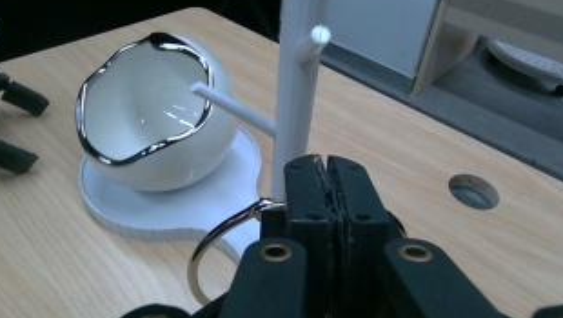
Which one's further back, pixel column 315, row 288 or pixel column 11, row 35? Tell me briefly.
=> Farther: pixel column 11, row 35
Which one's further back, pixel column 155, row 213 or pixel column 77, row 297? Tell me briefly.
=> Farther: pixel column 155, row 213
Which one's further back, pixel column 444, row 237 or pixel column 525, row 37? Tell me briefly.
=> Farther: pixel column 525, row 37
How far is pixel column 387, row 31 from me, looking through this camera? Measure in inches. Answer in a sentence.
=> It's roughly 62.4 inches from the lens.
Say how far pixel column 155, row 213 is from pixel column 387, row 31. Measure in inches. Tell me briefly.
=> 58.0 inches or so.
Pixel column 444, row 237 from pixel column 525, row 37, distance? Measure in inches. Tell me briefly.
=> approx 49.0 inches
